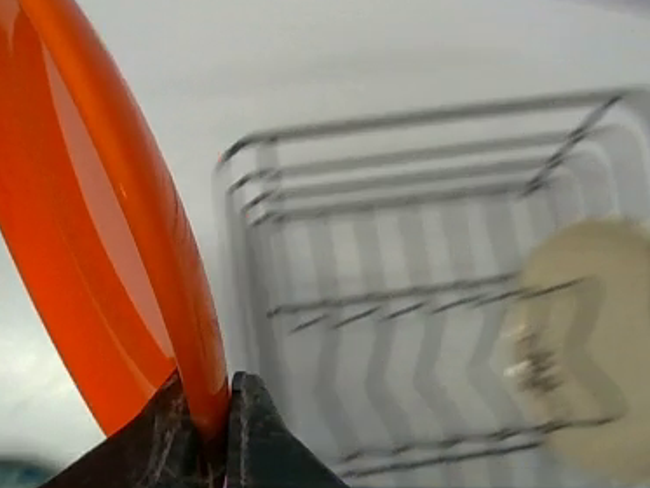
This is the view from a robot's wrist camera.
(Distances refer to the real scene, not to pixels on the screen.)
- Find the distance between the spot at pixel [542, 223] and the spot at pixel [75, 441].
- 0.354 m
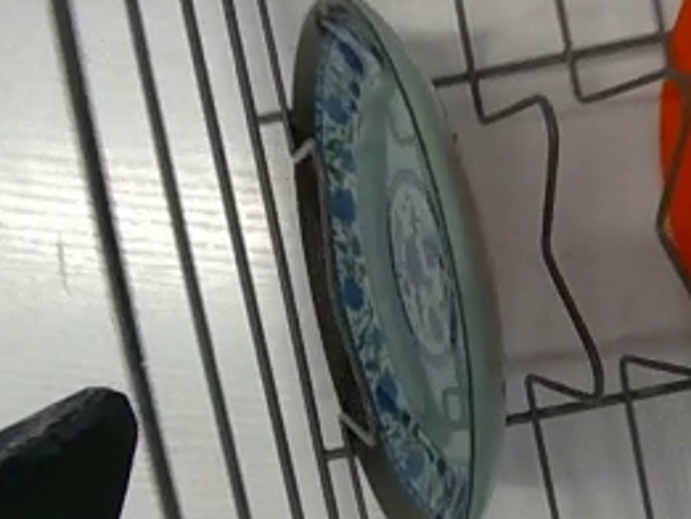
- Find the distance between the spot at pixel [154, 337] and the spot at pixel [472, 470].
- 0.167 m
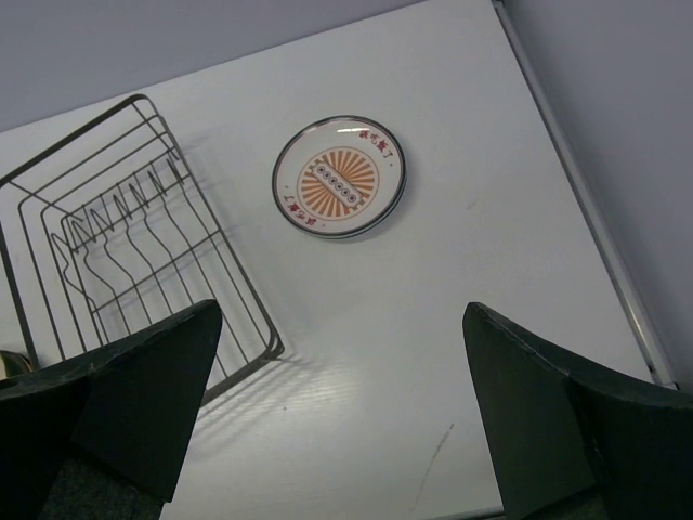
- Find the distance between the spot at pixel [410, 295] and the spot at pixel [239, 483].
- 0.295 m
